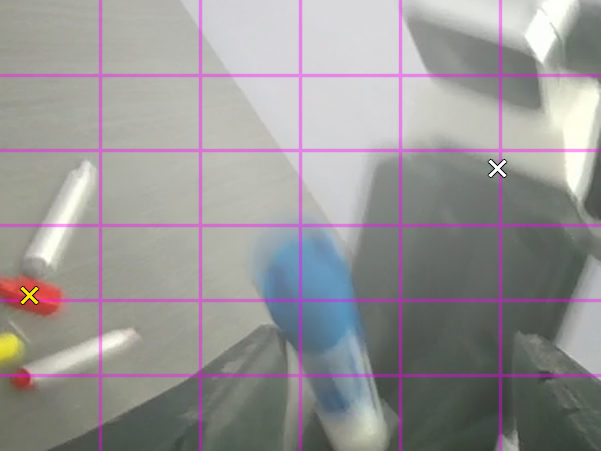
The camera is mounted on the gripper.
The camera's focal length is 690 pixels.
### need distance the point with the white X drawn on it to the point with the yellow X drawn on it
approx. 10.5 in

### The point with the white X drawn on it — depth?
approx. 8.0 in

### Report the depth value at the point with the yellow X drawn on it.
approx. 14.9 in

